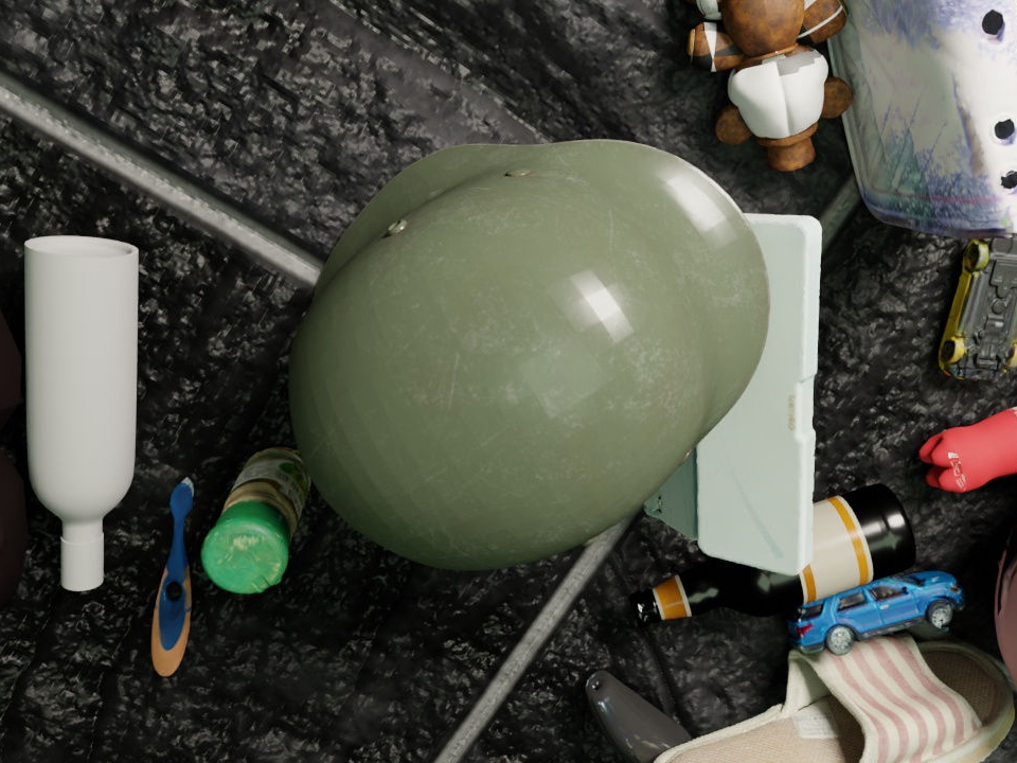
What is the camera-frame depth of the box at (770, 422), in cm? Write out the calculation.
Edge pixels: (747, 214), (736, 563)
Actual size parallel to the image plane ≈ 19.6 cm
Size in the image = √((747 − 736)² + (563 − 214)²) = 349 px
Focal length ≈ 970 px
Depth = focal length × actual size ÷ size in the image = 970 × 19.6 ÷ 349 = 54.5 cm
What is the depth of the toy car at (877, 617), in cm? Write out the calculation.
Edge pixels: (789, 635), (962, 591)
Actual size parallel to the image plane ≈ 12.1 cm
Size in the image = √((962 − 789)² + (635 − 591)²) = 179 px
Depth = focal length × actual size ÷ size in the image = 970 × 12.1 ÷ 179 = 65.6 cm
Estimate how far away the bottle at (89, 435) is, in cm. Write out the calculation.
Edge pixels: (80, 237), (80, 592)
Actual size parallel to the image plane ≈ 19.3 cm
Size in the image = 592 − 237 = 355 px
Depth = focal length × actual size ÷ size in the image = 970 × 19.3 ÷ 355 = 52.7 cm
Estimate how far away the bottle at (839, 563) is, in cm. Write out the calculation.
Edge pixels: (636, 617), (910, 521)
Actual size parallel to the image plane ≈ 18.8 cm
Size in the image = √((910 − 636)² + (617 − 521)²) = 290 px
Depth = focal length × actual size ÷ size in the image = 970 × 18.8 ÷ 290 = 62.9 cm
